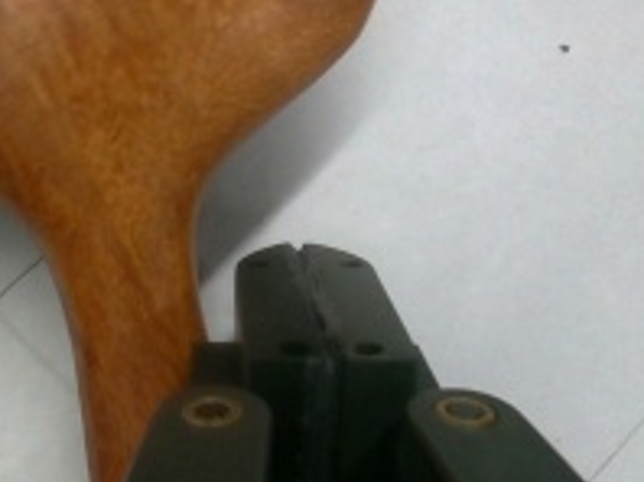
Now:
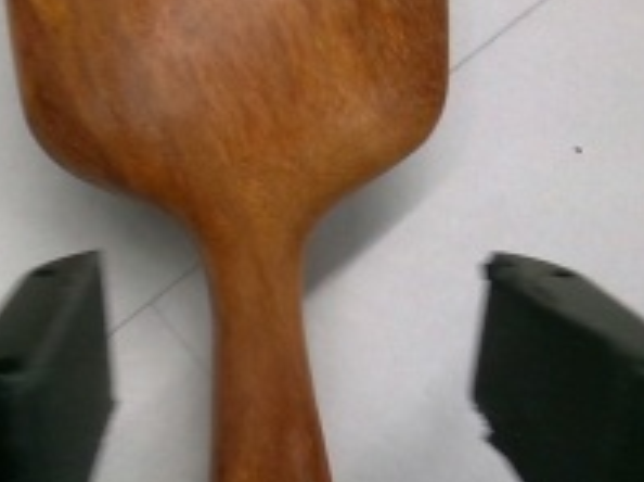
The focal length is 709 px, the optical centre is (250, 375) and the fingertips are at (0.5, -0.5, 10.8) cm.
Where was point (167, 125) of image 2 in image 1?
out of view
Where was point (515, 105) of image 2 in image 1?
out of view
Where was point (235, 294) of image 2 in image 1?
[94, 305]
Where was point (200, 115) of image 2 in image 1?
out of view
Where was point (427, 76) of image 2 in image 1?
out of view
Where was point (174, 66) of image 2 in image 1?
out of view
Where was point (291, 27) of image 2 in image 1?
out of view
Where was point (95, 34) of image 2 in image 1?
out of view
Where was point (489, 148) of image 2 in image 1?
[445, 52]
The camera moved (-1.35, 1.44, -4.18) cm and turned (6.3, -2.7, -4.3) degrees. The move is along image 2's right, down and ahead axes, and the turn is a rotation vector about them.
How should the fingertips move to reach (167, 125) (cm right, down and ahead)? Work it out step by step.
Match in image 1: out of view, so can't triangulate
Depth ≈ 12.6 cm
Right of the camera = (x - centre x) × depth / focal length = (167 - 250) × 12.6 / 709 = -1.5 cm
Down from the camera = (y - centre y) × depth / focal length = (125 - 375) × 12.6 / 709 = -4.4 cm
Offset = (right, down, depth) - fingertips = (-1.5, -4.4, 12.6) - (0.5, -0.5, 10.8) = (-2.0, -3.9, 1.8) cm
Between the fingers? no
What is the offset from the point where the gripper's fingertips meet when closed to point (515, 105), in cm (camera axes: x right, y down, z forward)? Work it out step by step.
Match in image 1: out of view, so can't triangulate
Depth ≈ 17.0 cm
Right of the camera = (x - centre x) × depth / focal length = (515 - 250) × 17.0 / 709 = 6.4 cm
Down from the camera = (y - centre y) × depth / focal length = (105 - 375) × 17.0 / 709 = -6.5 cm
Offset = (right, down, depth) - fingertips = (6.4, -6.5, 17.0) - (0.5, -0.5, 10.8) = (5.9, -6.0, 6.2) cm
Between the fingers? no
